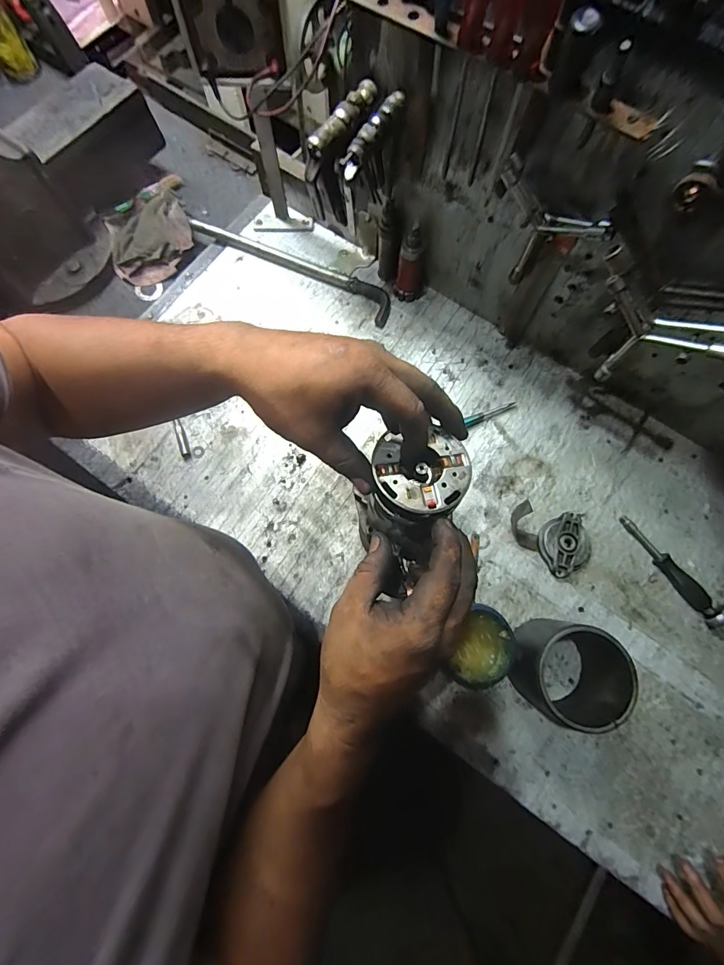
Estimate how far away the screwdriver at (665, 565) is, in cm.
58.3
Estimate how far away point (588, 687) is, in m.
0.45
